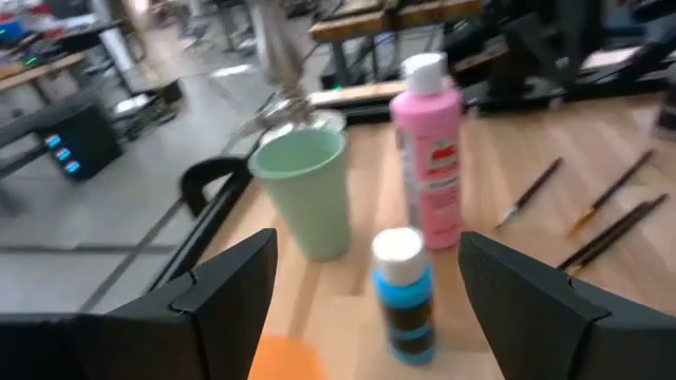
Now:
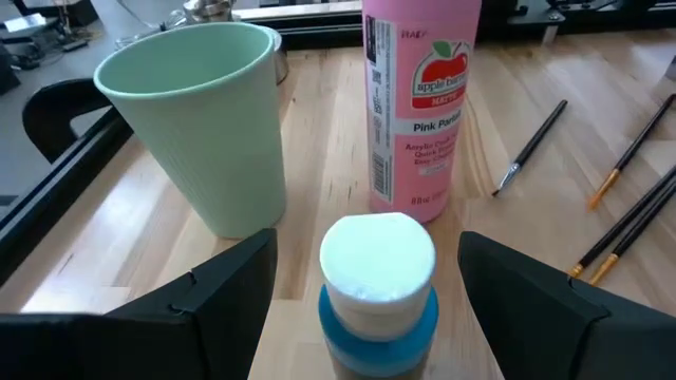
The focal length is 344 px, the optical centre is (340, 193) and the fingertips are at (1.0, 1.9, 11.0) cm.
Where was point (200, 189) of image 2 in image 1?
[301, 228]
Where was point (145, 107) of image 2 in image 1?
[282, 185]
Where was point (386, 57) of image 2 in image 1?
[409, 149]
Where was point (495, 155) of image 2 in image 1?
[502, 200]
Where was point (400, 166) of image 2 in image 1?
[424, 210]
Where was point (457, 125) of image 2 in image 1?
[458, 183]
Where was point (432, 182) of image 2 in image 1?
[445, 220]
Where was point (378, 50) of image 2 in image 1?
[405, 144]
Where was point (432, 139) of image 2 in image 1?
[442, 193]
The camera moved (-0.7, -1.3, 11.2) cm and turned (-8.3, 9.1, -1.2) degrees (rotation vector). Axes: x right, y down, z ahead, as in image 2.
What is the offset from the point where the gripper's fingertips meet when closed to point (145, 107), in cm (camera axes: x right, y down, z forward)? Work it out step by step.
In image 1: (282, 185)
Lens distortion: small
Without the rotation = (282, 185) rotated by (8.3, -9.1, 1.2) degrees = (223, 131)
Parallax in x = 223 - 145 = 78 px
Pixels from centre = 223 - 340 = -117 px
Depth = (focal length × move right - pixels from centre × move ahead) / parallax = (344 × (-0.7) - (-117) × 11.2) / 78 = (-240.8 - (-1310.4)) / 78 = 1069.6 / 78 = 13.7 cm
Right of the camera ≈ -7.9 cm
Down from the camera ≈ -3.5 cm
Offset = (right, down, depth) - fingertips = (-7.9, -3.5, 13.7) - (1.0, 1.9, 11.0) = (-8.9, -5.4, 2.7) cm
Between the fingers? no
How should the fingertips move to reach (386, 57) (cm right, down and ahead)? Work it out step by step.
In image 1: (409, 149)
Lens distortion: small
Without the rotation = (409, 149) rotated by (8.3, -9.1, 1.2) degrees = (356, 99)
Parallax in y = 99 - 57 = 42 px
Pixels from centre = 99 - 193 = -94 px
Depth = (focal length × move down - pixels from centre × move ahead) / parallax = (344 × (-1.3) - (-94) × 11.2) / 42 = (-447.2 - (-1052.8)) / 42 = 605.6 / 42 = 14.4 cm
Right of the camera = (x - centre x) × depth / focal length = (386 - 340) × 14.4 / 344 = 1.9 cm
Down from the camera = (y - centre y) × depth / focal length = (57 - 193) × 14.4 / 344 = -5.7 cm
Offset = (right, down, depth) - fingertips = (1.9, -5.7, 14.4) - (1.0, 1.9, 11.0) = (0.9, -7.6, 3.4) cm
Between the fingers? no
